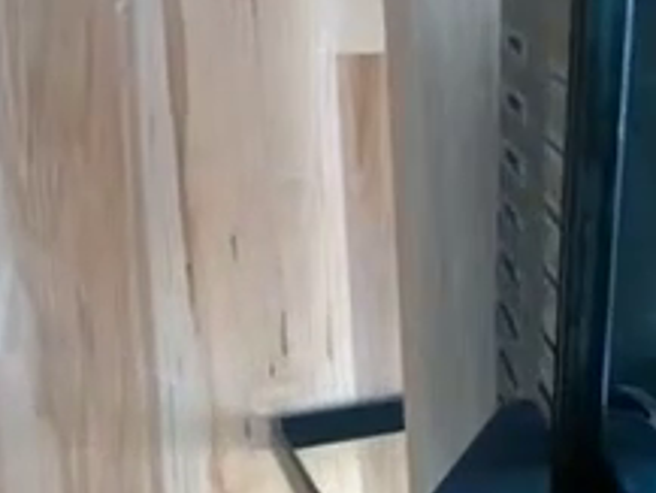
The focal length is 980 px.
How far back from the lens is point (4, 400)?

0.280 metres

How far back from the lens is point (243, 213)?

0.289 metres

How far back from the lens is point (86, 176)?

0.276 metres

How far back from the lens is point (37, 255)?

0.276 metres

How far back from the lens is point (152, 476)?

0.293 metres

How far back from the lens is point (207, 458)?

0.297 metres

